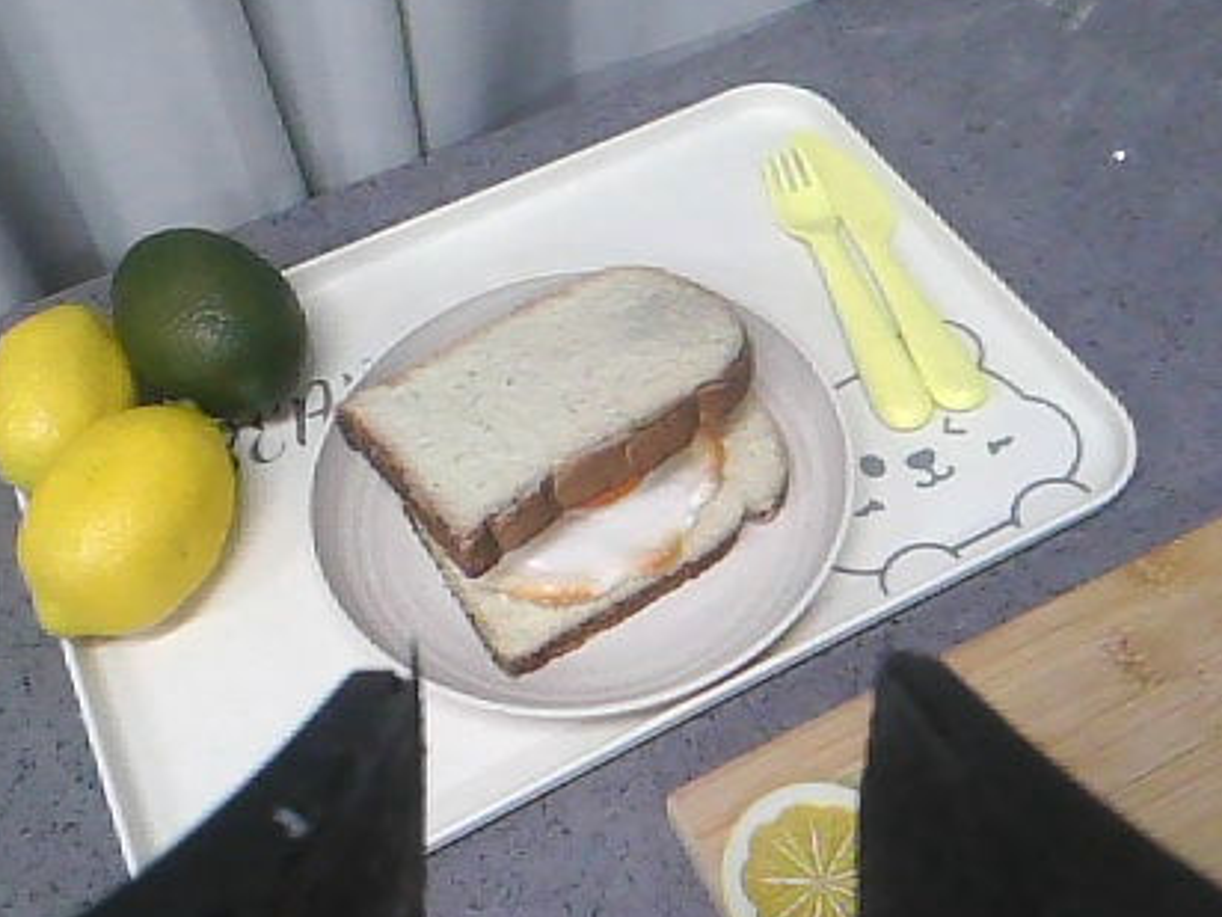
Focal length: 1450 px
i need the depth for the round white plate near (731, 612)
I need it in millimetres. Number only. 510
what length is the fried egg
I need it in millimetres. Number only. 83
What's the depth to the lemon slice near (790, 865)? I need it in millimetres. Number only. 434
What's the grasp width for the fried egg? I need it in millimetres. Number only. 31
